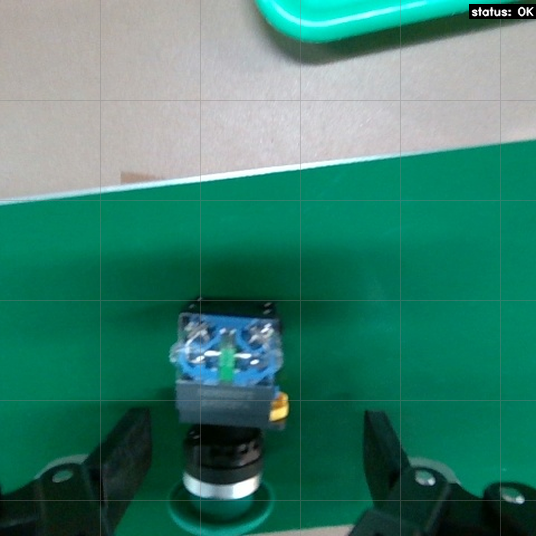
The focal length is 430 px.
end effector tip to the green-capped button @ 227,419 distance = 1.0 inches
